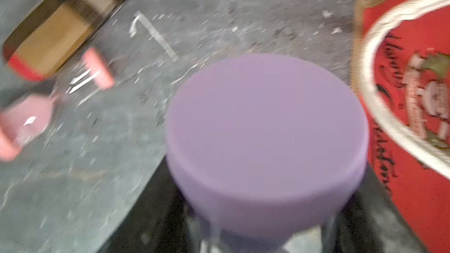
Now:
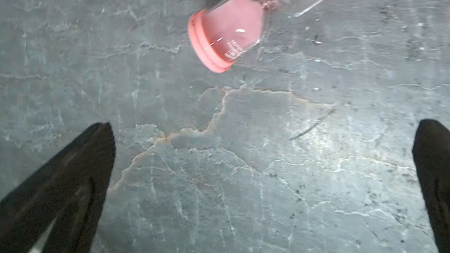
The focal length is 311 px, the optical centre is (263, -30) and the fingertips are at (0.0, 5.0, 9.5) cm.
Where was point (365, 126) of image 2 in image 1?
[127, 182]
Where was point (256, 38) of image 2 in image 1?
[45, 126]
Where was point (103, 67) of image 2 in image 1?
out of view
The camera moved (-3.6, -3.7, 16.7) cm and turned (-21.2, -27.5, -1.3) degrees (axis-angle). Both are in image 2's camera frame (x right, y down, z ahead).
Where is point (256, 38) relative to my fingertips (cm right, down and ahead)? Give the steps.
In image 1: (45, 126)
Lens distortion: small, but non-square pixels can throw off triangulation
Estimated depth ≈ 20.8 cm
Right of the camera ≈ -0.5 cm
Down from the camera ≈ 4.3 cm
From the fingertips = (right, down, depth) − fingertips = (-0.5, 4.3, 20.8) − (0.0, 5.0, 9.5) = (-0.5, -0.7, 11.3) cm
If I closed now, would that point be between the fingertips? no
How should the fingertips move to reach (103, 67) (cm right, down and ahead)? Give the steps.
In image 1: out of view, so can't triangulate
Estimated depth ≈ 26.5 cm
Right of the camera ≈ -13.6 cm
Down from the camera ≈ 7.8 cm
From the fingertips = (right, down, depth) − fingertips = (-13.6, 7.8, 26.5) − (0.0, 5.0, 9.5) = (-13.6, 2.8, 17.0) cm
If I closed now, would that point be between the fingertips? no
